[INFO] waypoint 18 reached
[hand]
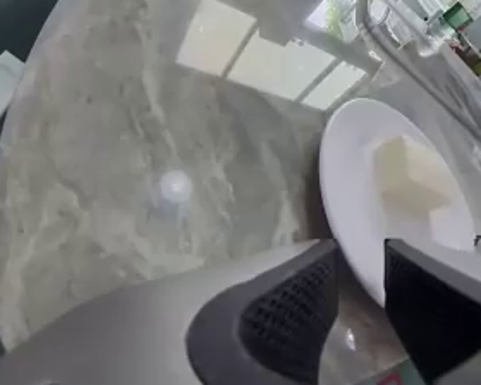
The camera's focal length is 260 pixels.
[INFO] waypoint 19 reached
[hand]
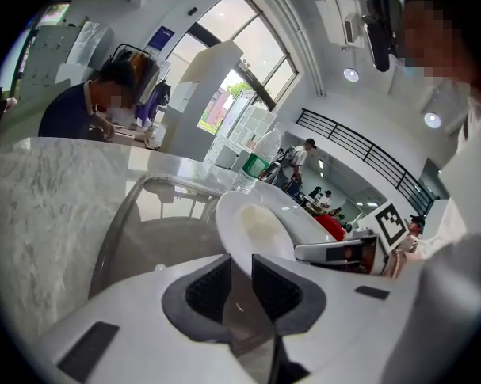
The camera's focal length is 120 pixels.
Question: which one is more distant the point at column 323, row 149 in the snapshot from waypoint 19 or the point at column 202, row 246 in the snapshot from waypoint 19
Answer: point at column 323, row 149 in the snapshot from waypoint 19

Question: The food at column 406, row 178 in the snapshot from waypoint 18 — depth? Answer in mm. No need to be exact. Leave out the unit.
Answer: 117

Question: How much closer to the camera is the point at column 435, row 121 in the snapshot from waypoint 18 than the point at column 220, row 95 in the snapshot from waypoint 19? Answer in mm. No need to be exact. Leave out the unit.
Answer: 2866

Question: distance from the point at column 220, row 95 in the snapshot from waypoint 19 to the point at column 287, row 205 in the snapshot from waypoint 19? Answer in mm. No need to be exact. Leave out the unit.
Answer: 4040

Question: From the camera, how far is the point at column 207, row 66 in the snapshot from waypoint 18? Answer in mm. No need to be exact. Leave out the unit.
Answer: 125

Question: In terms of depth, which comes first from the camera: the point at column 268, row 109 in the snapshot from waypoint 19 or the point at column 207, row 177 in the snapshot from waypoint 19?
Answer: point at column 207, row 177 in the snapshot from waypoint 19

